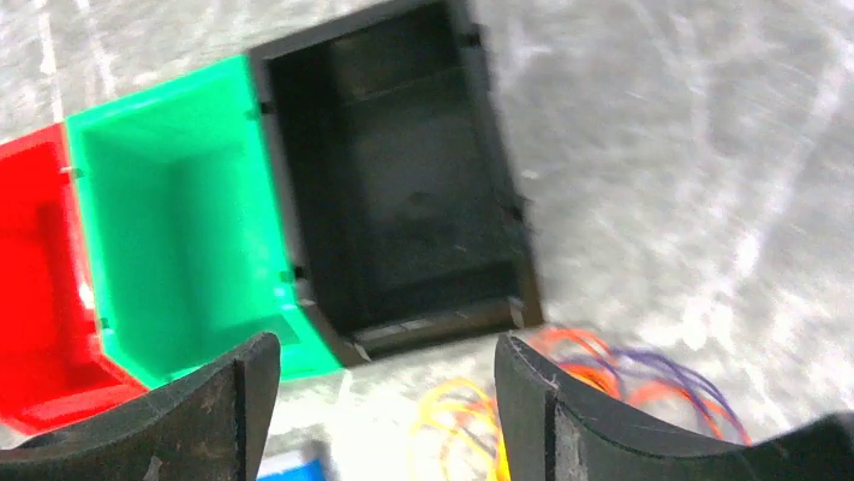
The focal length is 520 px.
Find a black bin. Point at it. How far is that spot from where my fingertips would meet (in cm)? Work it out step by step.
Where the fingertips would meet: pixel (385, 349), depth ≈ 14.9 cm
Black bin: pixel (401, 202), depth ≈ 33.7 cm
Forward = object depth - fingertip depth = 33.7 - 14.9 = 18.8 cm
Right of the fingertips ≈ 0.3 cm
Down from the fingertips ≈ -7.1 cm
Distance = sqrt(forward^2 + right^2 + down^2) = sqrt(18.8^2 + 0.3^2 + (-7.1)^2) = 20.1 cm
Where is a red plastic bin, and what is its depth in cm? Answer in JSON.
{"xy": [27, 369], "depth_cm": 35.7}
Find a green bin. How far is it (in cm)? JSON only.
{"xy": [192, 277], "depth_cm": 36.5}
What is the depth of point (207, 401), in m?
0.097
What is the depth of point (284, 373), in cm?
31.2
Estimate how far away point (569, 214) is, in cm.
31.5
